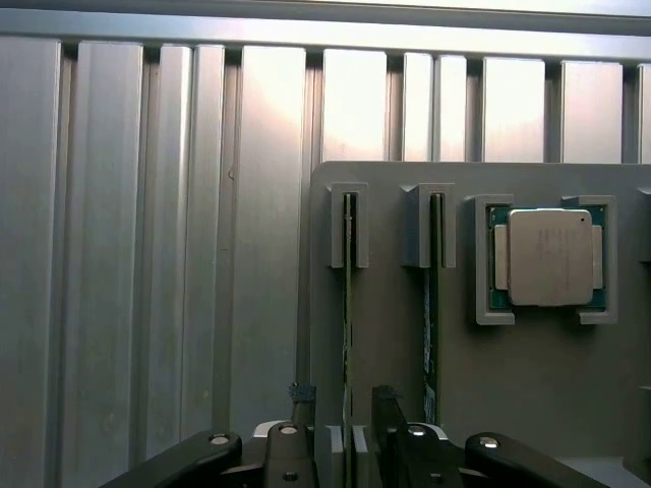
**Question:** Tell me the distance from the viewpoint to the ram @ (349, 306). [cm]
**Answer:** 16.4 centimetres

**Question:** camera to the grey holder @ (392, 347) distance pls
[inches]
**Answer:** 7.3 inches

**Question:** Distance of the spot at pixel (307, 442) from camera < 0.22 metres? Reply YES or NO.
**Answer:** YES

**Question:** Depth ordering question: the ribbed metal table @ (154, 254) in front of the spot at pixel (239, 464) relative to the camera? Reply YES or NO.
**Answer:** NO

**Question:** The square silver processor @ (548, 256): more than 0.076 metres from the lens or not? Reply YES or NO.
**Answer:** YES

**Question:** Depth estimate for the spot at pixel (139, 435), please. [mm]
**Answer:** 190 millimetres

